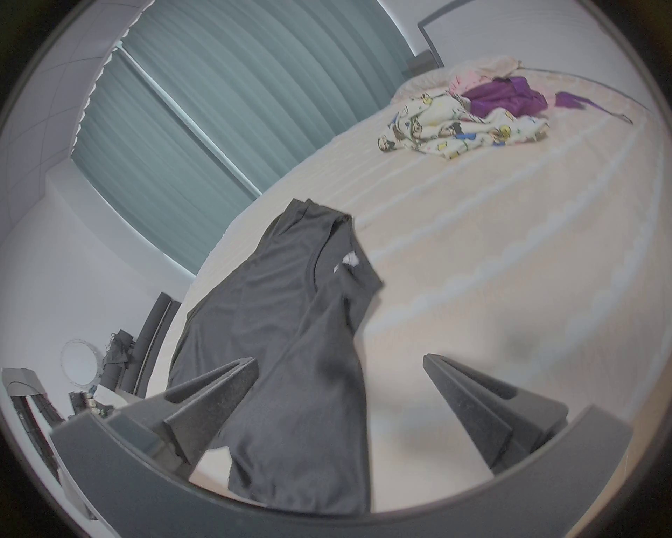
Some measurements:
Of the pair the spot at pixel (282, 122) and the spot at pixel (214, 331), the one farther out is the spot at pixel (282, 122).
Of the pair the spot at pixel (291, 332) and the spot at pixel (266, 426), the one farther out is the spot at pixel (291, 332).
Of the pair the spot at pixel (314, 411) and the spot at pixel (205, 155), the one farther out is the spot at pixel (205, 155).
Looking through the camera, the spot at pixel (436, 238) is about 16.2 cm away.
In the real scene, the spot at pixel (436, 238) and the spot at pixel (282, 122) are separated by 158.9 cm, point to point.
